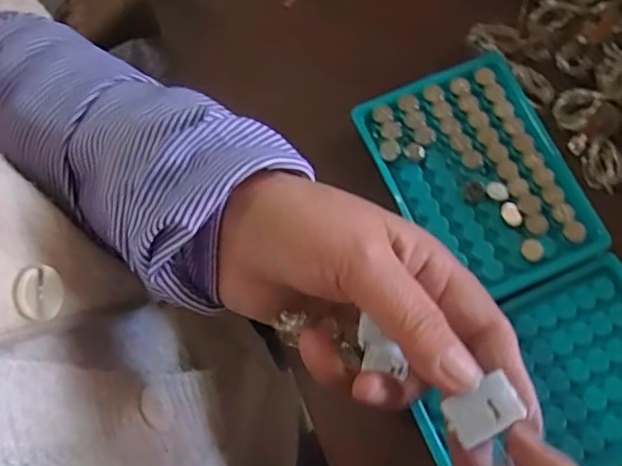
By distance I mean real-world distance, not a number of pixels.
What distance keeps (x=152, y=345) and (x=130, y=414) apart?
0.052 meters

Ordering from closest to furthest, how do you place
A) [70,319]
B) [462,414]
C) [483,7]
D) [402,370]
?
[462,414]
[402,370]
[70,319]
[483,7]

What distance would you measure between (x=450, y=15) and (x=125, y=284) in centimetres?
25.3

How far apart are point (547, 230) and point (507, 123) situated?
6.7 cm

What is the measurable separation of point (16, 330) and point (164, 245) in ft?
0.218

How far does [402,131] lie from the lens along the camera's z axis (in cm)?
34.0

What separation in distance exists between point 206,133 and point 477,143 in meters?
0.160

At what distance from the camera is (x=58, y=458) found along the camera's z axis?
0.243 meters

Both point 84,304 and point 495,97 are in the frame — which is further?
point 495,97

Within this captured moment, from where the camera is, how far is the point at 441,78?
34.7 centimetres

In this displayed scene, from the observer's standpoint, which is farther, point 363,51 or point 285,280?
point 363,51

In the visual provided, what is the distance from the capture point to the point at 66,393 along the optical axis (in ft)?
0.854

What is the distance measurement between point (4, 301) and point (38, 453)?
0.195 feet

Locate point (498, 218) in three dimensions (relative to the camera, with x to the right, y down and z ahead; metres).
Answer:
(0.102, -0.008, 0.317)

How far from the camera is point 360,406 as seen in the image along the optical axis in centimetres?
30.6

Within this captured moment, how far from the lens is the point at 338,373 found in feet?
0.813

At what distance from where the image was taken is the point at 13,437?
230 millimetres

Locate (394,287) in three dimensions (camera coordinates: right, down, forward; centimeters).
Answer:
(3.1, 2.0, 21.9)

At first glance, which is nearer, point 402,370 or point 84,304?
point 402,370

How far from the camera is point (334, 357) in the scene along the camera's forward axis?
24.7 centimetres

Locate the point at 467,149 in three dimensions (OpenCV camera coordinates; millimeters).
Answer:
(88, -47, 331)

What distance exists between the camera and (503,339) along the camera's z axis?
0.776 ft

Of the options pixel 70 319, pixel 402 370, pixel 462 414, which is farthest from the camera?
pixel 70 319
